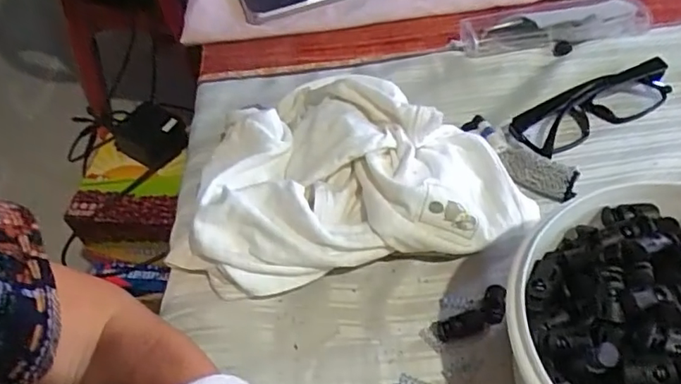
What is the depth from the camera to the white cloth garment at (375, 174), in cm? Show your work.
Opposite edges: (166, 263), (518, 188)
Actual size parallel to the image plane ≈ 25.4 cm
Size in pixels = sqrt((518 - 166)^2 + (263 - 188)^2) = 360 px
Focal length ≈ 550 px
Depth = focal length * actual size / size in pixels = 550 * 25.4 / 360 = 38.8 cm
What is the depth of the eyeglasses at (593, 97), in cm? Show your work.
Opposite edges: (513, 136), (667, 67)
Actual size parallel to the image plane ≈ 13.1 cm
Size in pixels = sqrt((667 - 513)^2 + (136 - 67)^2) = 169 px
Depth = focal length * actual size / size in pixels = 550 * 13.1 / 169 = 42.6 cm
